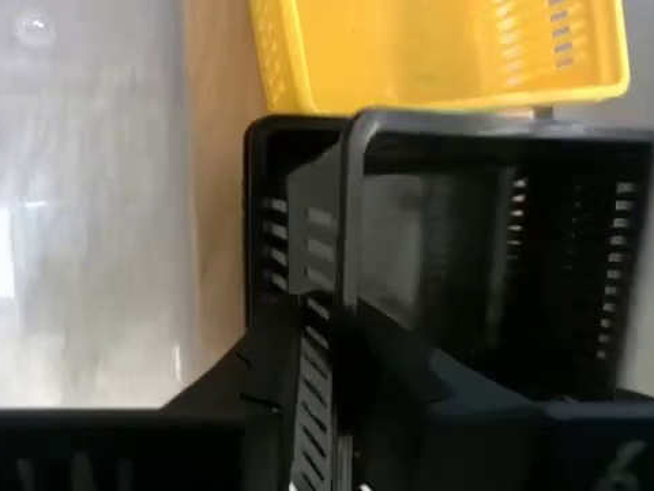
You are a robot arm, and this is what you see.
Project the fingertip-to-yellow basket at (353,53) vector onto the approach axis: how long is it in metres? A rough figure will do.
Roughly 0.16 m.
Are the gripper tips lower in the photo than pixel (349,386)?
No.
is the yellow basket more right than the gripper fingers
Yes.
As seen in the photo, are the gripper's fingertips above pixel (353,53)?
No.
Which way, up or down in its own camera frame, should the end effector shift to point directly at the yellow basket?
Up.
